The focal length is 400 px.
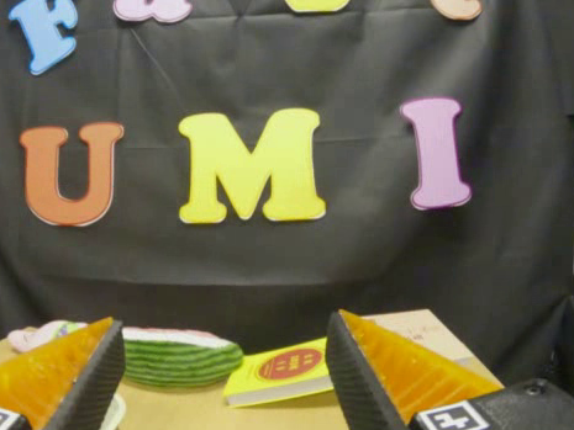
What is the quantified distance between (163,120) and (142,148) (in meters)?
0.10

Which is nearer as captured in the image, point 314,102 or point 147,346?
point 147,346

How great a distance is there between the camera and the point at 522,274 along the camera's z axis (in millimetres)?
919

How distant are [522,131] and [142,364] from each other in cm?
106.3

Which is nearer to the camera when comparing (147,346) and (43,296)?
(147,346)

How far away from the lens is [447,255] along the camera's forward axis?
0.93 metres

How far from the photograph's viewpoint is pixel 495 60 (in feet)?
2.80

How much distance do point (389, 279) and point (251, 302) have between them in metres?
0.34

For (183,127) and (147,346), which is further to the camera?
(183,127)

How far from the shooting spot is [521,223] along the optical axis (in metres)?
0.91

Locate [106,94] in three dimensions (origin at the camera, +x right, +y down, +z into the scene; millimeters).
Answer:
(-459, -350, 901)

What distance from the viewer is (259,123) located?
905 millimetres

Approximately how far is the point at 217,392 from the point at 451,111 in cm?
89.2

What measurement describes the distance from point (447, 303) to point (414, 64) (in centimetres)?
68.6

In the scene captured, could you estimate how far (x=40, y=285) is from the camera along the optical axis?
0.94 meters

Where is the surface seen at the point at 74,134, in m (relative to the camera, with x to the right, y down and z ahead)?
(-0.550, -0.229, 0.910)

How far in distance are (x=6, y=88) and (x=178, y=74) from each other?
1.823 ft

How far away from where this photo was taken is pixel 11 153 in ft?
3.00

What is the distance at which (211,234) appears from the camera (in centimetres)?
92.8

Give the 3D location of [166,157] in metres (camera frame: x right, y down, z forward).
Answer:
(-0.289, -0.157, 0.914)

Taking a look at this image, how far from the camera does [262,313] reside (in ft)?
3.08
